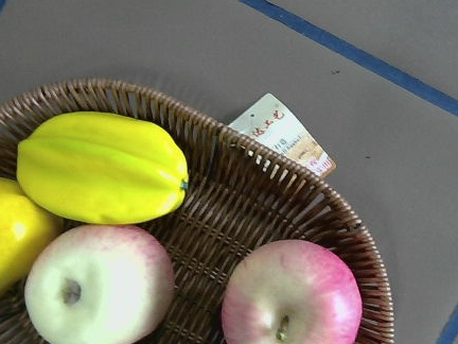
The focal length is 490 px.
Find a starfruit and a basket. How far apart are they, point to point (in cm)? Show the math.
Starfruit: at (94, 167), depth ≈ 27.9 cm
Basket: at (249, 199), depth ≈ 33.4 cm
Difference in the image plane ≈ 8.5 cm
Depth difference = 33.4 − 27.9 = 5.5 cm
Straight-line distance = √(difference in the image plane² + depth difference²) = √(8.5² + 5.5²) = 10.1 cm
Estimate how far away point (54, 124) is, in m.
0.295
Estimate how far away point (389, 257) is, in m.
0.342
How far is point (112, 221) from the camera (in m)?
0.286
